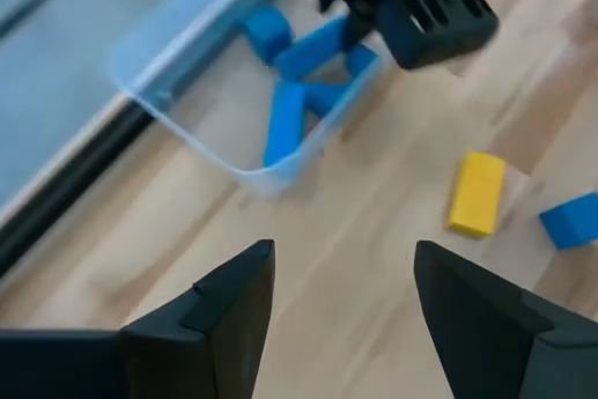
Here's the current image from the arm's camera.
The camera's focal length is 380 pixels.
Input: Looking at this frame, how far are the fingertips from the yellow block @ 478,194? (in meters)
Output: roughly 0.204 m
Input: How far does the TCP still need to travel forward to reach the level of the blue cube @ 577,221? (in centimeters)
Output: 14.1 cm.
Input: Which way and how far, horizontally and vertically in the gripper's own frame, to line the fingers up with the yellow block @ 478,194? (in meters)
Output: Right: 0.110 m, then down: 0.041 m.
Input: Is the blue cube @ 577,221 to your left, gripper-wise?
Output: Nope
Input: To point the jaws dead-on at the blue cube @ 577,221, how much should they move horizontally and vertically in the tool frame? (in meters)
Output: Right: 0.171 m, then down: 0.051 m.
